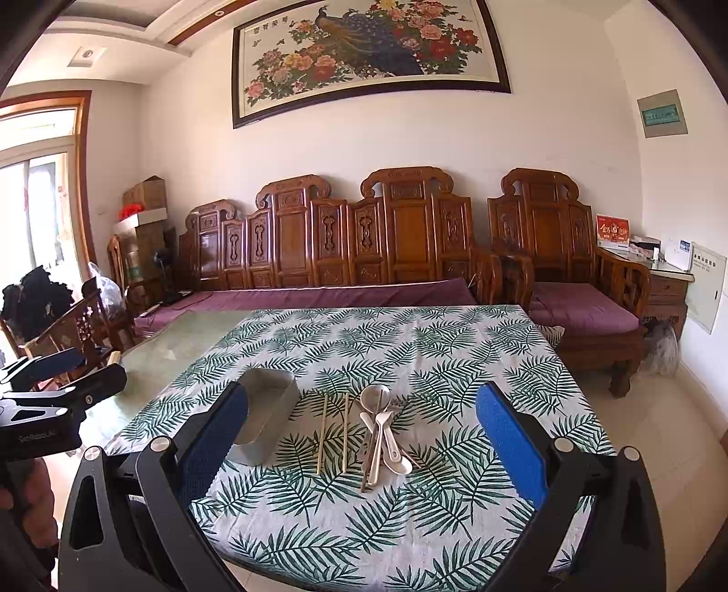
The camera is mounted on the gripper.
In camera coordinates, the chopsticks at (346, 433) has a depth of 17 in.
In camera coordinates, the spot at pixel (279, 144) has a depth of 61 in.
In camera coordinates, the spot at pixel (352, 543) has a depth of 10 in.
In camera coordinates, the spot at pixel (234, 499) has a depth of 12 in.
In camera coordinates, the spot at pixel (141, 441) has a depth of 16 in.
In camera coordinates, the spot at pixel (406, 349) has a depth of 27 in.
